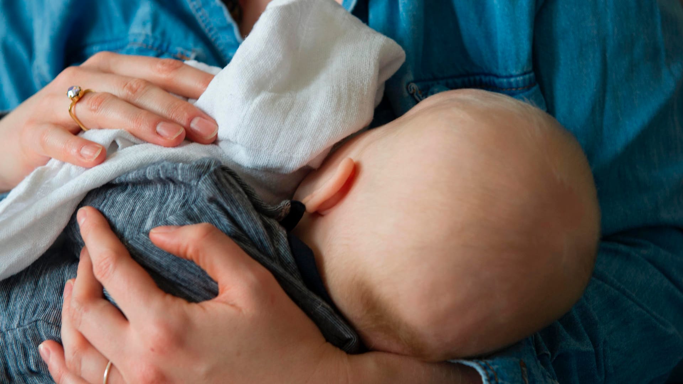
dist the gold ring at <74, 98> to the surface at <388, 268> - 169 mm
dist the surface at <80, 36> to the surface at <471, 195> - 269 mm
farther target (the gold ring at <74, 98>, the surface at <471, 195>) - The gold ring at <74, 98>
